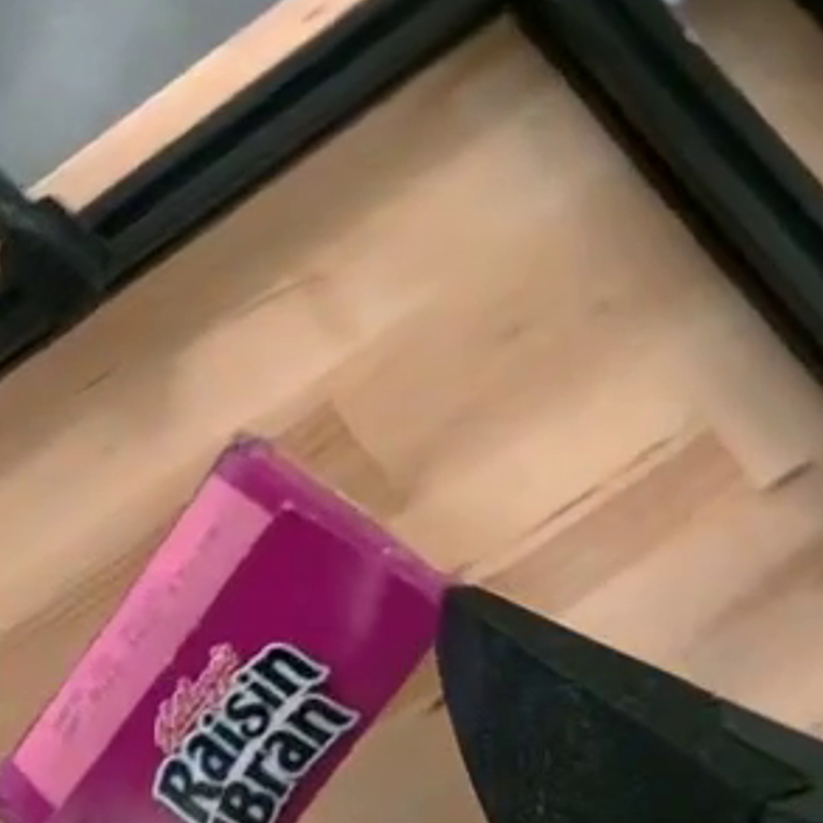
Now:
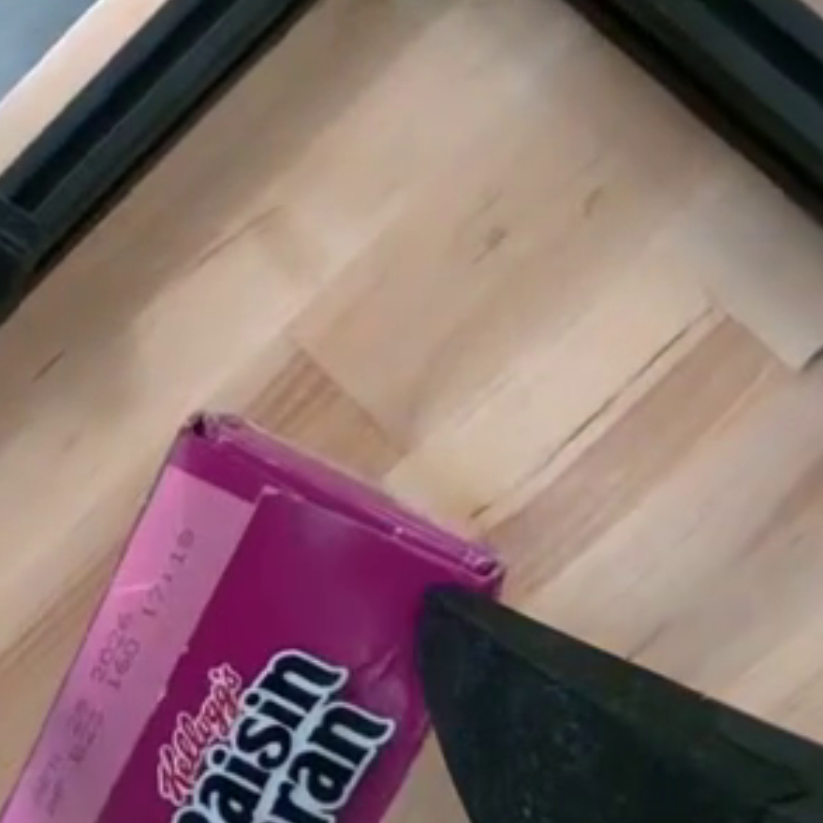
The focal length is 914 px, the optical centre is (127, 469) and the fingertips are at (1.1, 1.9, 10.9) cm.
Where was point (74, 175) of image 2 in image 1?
[151, 216]
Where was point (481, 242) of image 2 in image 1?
[499, 333]
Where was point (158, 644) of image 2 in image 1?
[174, 618]
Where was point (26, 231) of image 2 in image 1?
[101, 258]
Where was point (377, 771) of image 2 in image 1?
[336, 752]
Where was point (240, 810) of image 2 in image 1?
[217, 767]
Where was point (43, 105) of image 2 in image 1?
[131, 152]
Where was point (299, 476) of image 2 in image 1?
[315, 499]
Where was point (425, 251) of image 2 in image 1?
[449, 332]
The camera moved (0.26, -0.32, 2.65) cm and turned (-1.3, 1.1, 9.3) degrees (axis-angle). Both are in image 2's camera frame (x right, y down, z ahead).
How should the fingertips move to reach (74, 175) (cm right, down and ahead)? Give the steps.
Match in image 1: (151, 216)
Lens distortion: small
Corrected for the turn = (151, 216) rotated by (1.3, -1.1, -9.3) degrees = (90, 194)
Parallax in y = 194 - 175 = 19 px
Pixels from centre = 194 - 469 = -275 px
Depth = (focal length * move down - pixels from centre * move ahead) / parallax = (914 * (-0.32) - (-275) * 2.65) / 19 = (-292.48 - (-728.75)) / 19 = 436.27 / 19 = 23.0 cm
Right of the camera = (x - centre x) * depth / focal length = (74 - 127) * 23.0 / 914 = -1.3 cm
Down from the camera = (y - centre y) * depth / focal length = (175 - 469) * 23.0 / 914 = -7.4 cm
Offset = (right, down, depth) - fingertips = (-1.3, -7.4, 23.0) - (1.1, 1.9, 10.9) = (-2.4, -9.3, 12.1) cm
Between the fingers? no
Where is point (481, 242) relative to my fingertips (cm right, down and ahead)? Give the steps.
Match in image 1: (499, 333)
Lens distortion: small
Corrected for the turn = (499, 333) rotated by (1.3, -1.1, -9.3) degrees = (452, 256)
Parallax in x = 452 - 481 = -29 px
Pixels from centre = 452 - 127 = 325 px
Depth = (focal length * move right - pixels from centre * move ahead) / parallax = (914 * 0.26 - 325 * 2.65) / (-29) = (237.64 - 861.25) / (-29) = -623.61 / (-29) = 21.5 cm
Right of the camera = (x - centre x) * depth / focal length = (481 - 127) * 21.5 / 914 = 8.3 cm
Down from the camera = (y - centre y) * depth / focal length = (242 - 469) * 21.5 / 914 = -5.3 cm
Offset = (right, down, depth) - fingertips = (8.3, -5.3, 21.5) - (1.1, 1.9, 10.9) = (7.2, -7.2, 10.6) cm
Between the fingers? no
